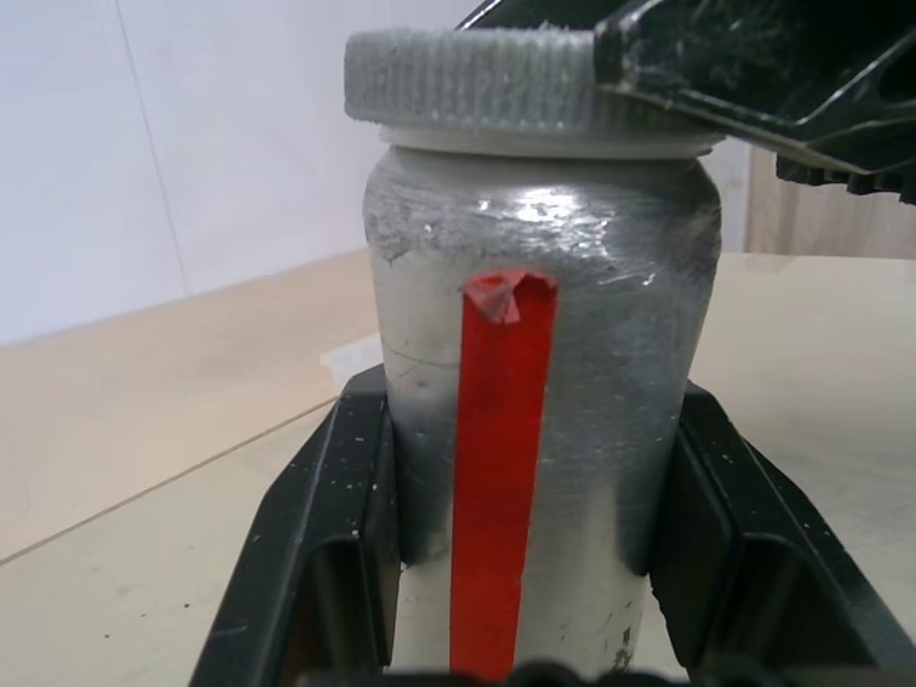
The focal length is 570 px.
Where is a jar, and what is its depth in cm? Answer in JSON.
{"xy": [538, 417], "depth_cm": 6.1}
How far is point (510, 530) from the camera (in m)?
0.067
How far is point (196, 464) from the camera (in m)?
0.307
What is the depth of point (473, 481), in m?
0.065
